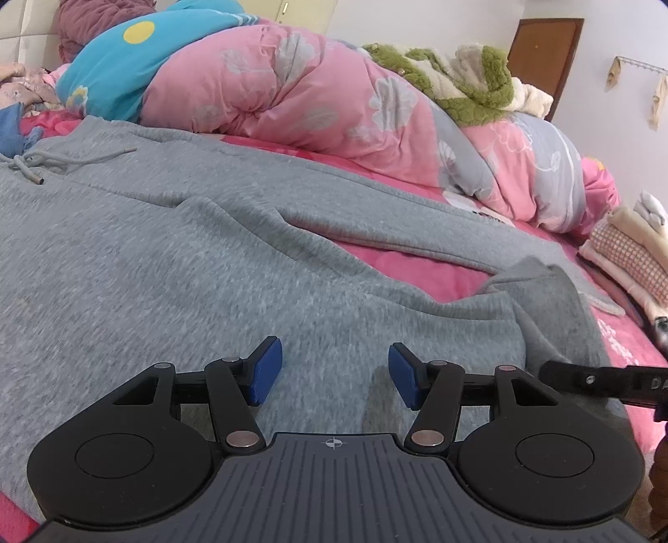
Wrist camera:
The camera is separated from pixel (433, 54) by 52.5 cm.
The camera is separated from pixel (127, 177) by 23.0 cm.
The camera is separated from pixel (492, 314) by 19.4 cm.
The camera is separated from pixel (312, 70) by 41.9 cm.
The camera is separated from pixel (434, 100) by 50.1 cm.
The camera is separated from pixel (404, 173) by 53.6 cm.
